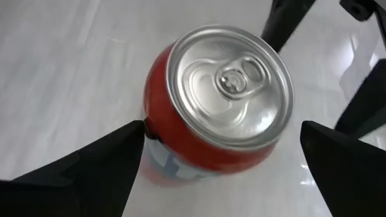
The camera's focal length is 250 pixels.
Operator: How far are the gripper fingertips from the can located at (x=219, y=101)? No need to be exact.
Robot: 3 cm.
